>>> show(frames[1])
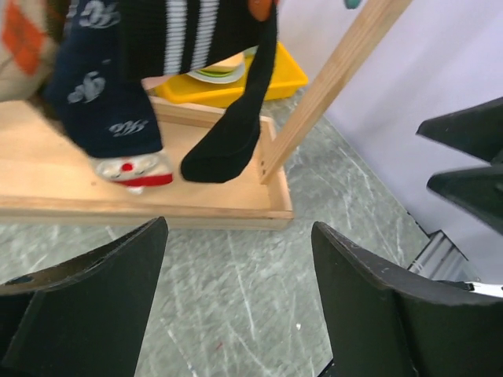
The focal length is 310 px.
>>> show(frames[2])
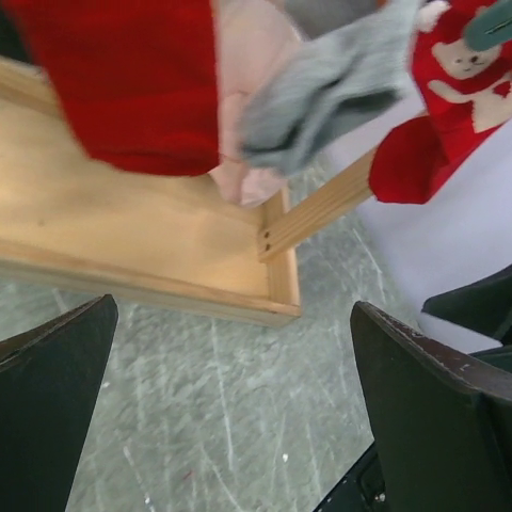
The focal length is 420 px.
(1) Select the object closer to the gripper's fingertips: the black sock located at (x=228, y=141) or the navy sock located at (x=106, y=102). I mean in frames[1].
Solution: The black sock
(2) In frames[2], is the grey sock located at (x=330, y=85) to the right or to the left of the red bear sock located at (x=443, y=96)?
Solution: Left
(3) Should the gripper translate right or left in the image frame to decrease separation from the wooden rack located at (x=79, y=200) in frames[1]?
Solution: Left
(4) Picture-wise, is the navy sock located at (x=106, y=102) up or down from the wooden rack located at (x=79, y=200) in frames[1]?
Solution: Up
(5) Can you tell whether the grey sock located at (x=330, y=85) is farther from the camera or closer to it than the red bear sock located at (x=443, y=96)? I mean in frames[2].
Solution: Closer
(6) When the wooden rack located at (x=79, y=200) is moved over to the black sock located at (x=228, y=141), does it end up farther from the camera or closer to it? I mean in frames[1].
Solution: Closer
